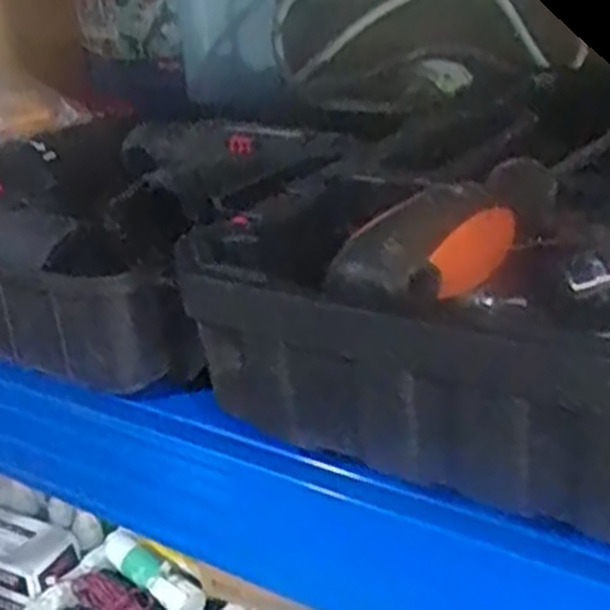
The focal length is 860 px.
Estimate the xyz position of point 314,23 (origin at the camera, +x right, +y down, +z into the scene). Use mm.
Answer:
(6, -189, 579)

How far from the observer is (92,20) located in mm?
656

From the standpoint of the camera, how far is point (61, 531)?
30.74 inches

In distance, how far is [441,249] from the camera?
0.844ft

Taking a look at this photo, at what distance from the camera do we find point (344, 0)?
0.579 m

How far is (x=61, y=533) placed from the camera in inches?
30.76

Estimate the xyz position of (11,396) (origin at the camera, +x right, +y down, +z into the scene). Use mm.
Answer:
(-125, 39, 360)

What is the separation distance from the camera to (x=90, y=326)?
1.032 feet

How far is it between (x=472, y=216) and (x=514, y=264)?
0.039 meters

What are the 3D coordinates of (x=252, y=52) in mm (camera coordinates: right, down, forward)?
(-38, -181, 615)

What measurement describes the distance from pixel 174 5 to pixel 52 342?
1.117 feet

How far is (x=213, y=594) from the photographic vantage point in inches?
28.07

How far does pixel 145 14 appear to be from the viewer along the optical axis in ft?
1.965

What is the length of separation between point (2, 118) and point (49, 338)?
0.290 m

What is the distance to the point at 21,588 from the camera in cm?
73.5

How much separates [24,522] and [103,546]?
8.3 cm

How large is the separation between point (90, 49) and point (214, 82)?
12.8cm

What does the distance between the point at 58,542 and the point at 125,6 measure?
46.6cm
